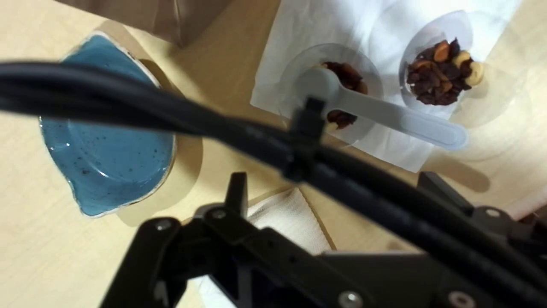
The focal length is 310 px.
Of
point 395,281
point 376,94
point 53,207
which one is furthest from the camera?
point 53,207

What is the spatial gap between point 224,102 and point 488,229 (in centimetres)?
29.5

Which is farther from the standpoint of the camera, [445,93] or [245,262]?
[445,93]

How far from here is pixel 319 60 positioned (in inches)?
12.65

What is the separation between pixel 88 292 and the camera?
1.560 feet

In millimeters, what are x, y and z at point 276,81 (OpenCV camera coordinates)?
(1, -79, 335)

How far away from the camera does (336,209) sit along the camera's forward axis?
0.357m

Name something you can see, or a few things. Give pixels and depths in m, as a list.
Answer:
- shallow blue dish [111,158]: 0.403 m
- pale plastic spoon [392,115]: 0.245 m

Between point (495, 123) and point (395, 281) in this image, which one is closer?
point (395, 281)

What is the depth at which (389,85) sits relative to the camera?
1.022 feet

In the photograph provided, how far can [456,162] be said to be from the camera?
12.49 inches

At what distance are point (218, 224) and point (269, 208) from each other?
0.250 metres

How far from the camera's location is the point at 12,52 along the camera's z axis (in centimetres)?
40.9

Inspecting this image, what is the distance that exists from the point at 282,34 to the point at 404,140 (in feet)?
0.547

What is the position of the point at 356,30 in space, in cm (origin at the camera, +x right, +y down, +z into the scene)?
(8.0, -12.3, 31.0)

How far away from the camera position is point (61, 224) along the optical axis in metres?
0.458

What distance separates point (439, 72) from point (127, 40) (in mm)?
338

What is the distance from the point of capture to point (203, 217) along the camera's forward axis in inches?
4.45
